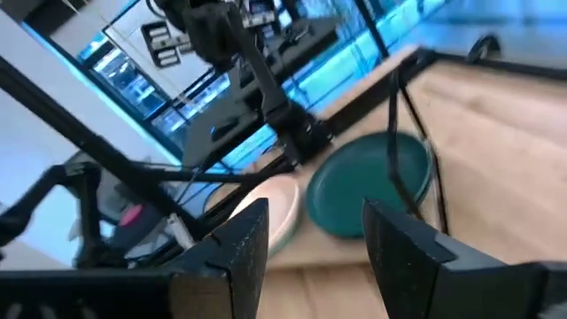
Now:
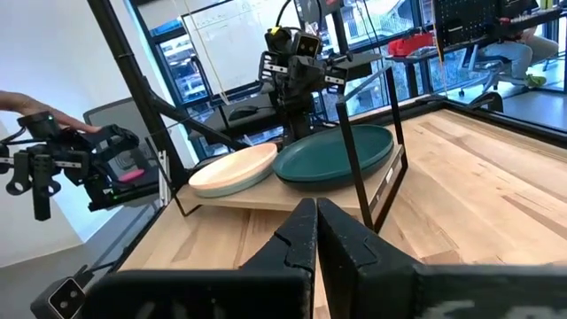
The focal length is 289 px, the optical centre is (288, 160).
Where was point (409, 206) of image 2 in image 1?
[471, 215]
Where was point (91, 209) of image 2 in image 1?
hidden
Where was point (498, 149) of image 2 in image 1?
[526, 109]
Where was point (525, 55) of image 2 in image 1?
out of view
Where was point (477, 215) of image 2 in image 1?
[552, 211]
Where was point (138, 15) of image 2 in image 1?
[56, 46]
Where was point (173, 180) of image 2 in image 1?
[193, 237]
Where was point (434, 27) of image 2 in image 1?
out of view
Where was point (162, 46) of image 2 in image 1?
[97, 69]
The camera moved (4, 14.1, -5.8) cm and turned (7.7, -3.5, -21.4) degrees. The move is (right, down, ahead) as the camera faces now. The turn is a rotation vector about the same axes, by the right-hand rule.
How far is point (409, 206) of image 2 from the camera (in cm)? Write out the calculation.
Same point in image 1: (471, 215)
Lens distortion: small
Corrected for the turn = (471, 215) rotated by (-7.7, 3.5, 21.4) degrees = (463, 333)
Parallax in y = 333 - 206 = 127 px
Pixels from centre = 333 - 160 = 173 px
Depth = (focal length · move down - pixels from centre · move ahead) / parallax = (289 · 14.1 - 173 · (-5.8)) / 127 = (4074.9 - (-1003.4)) / 127 = 5078.3 / 127 = 40.0 cm
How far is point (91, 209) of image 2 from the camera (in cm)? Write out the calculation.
Same point in image 1: hidden, so can't triangulate
Depth ≈ 81.6 cm
